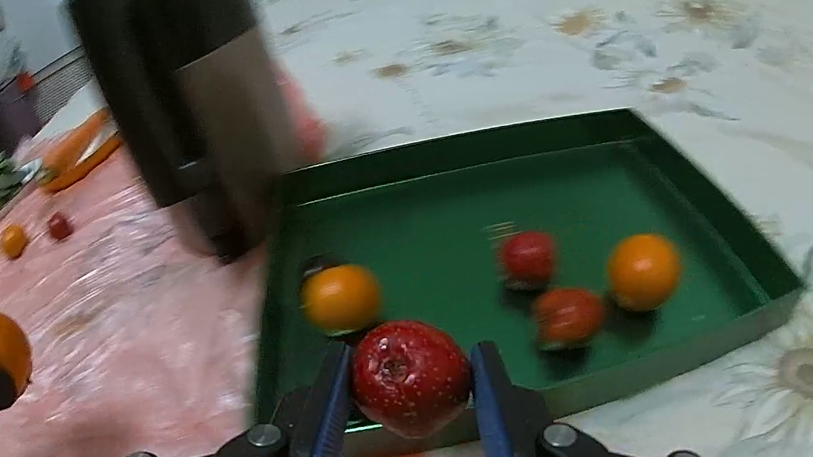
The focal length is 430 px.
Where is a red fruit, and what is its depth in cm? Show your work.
Position in the image: (411, 378)
Endpoints: (352, 369), (469, 389)
Span in the image = √((469 − 352)² + (389 − 369)²) = 119 px
Real span ≈ 3.1 cm
Distance = focal length × real span ÷ span in the image = 430 × 3.1 ÷ 119 = 11.2 cm
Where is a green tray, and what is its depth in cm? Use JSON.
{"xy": [767, 255], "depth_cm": 19.5}
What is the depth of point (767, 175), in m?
0.265
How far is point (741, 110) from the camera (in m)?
0.333
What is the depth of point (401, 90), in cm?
45.4
